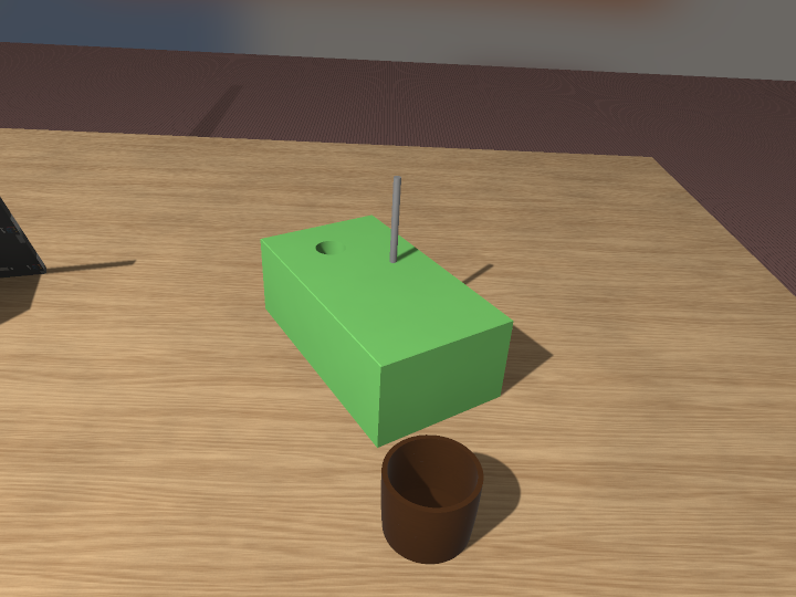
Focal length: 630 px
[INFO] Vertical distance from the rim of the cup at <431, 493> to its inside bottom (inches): 1.3
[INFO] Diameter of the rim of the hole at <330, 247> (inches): 0.8
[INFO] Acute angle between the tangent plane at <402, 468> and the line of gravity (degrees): 2
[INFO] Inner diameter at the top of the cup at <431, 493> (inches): 1.6
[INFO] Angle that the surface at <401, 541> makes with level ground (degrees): 86
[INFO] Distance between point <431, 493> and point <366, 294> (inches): 4.7
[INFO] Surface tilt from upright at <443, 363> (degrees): 0
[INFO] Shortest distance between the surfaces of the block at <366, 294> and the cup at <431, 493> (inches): 1.3
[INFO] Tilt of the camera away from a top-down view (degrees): 58
